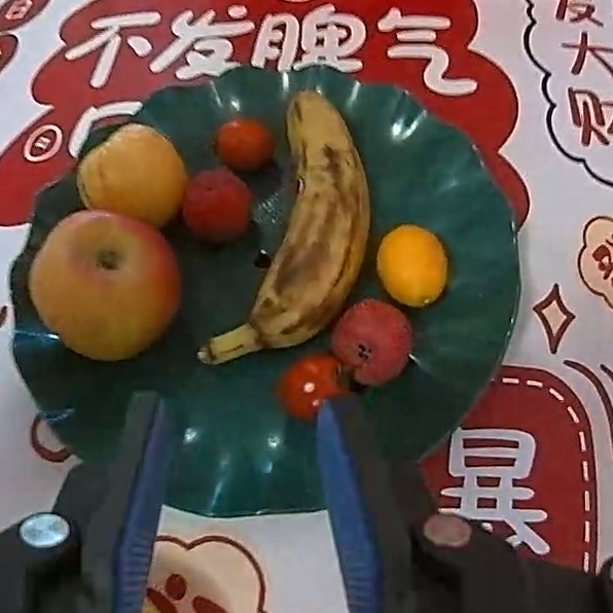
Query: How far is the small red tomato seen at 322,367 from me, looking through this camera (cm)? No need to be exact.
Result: 25 cm.
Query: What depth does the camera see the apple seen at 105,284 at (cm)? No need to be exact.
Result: Close to 25 cm.
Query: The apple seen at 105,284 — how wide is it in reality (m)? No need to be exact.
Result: Probably around 0.06 m.
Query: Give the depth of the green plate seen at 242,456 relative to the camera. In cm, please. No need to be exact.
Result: 25 cm from the camera.
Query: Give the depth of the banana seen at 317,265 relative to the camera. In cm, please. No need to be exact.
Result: I'd say 26 cm.
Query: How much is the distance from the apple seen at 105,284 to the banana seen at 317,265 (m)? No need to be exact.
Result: Around 0.09 m.
